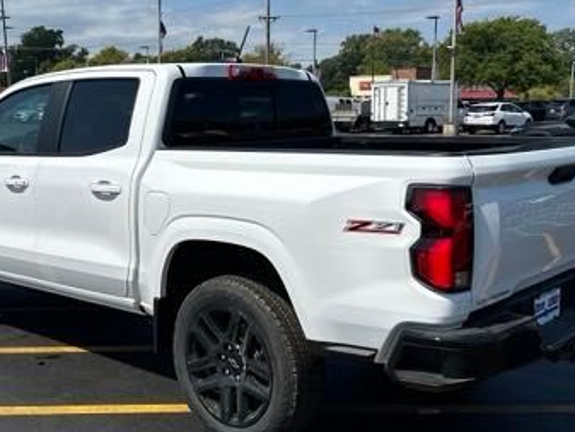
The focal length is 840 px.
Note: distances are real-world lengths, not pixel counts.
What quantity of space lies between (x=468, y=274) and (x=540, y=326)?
664 millimetres

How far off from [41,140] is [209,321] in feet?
5.80

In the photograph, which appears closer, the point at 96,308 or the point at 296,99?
the point at 296,99

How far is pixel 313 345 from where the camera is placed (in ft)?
12.3

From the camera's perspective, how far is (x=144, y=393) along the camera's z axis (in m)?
4.88

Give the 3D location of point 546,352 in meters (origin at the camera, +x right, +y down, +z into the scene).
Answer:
(1.12, 0.59, 3.74)

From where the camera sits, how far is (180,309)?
166 inches

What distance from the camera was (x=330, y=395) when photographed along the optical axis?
4938mm

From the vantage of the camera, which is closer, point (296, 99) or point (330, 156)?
point (330, 156)

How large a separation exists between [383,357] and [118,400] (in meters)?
1.94

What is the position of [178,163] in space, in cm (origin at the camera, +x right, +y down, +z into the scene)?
(-55, -26, 417)

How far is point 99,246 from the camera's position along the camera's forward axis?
4.60 m

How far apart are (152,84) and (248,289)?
1335 mm

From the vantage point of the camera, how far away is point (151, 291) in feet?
14.2

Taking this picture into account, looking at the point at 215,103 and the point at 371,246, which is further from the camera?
the point at 215,103

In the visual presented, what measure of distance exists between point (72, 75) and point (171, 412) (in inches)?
80.8

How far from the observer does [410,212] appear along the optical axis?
10.8ft

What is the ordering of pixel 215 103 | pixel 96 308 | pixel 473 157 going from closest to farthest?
pixel 473 157
pixel 215 103
pixel 96 308

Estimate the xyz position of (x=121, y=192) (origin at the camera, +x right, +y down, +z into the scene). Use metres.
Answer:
(-0.87, -0.13, 4.40)

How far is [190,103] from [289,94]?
3.16ft

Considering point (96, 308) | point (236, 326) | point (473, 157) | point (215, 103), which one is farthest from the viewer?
point (96, 308)

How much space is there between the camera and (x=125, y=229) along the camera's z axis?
442 cm

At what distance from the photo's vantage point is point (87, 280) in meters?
4.69
